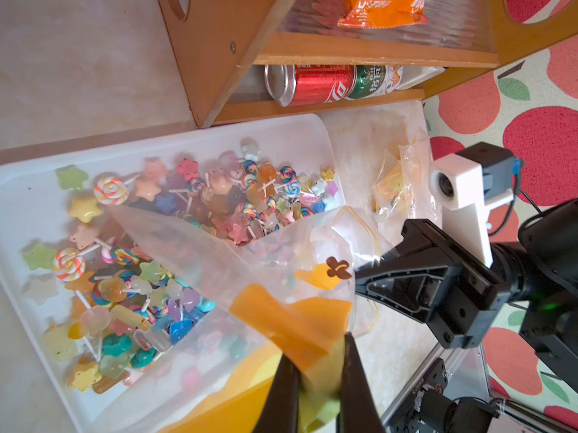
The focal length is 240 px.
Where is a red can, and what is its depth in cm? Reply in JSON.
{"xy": [299, 84], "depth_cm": 28.8}
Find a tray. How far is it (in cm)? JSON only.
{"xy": [29, 203], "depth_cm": 21.4}
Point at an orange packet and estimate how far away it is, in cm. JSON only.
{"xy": [369, 14], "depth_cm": 22.1}
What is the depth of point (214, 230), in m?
0.28
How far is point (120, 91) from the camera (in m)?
0.25
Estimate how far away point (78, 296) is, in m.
0.22
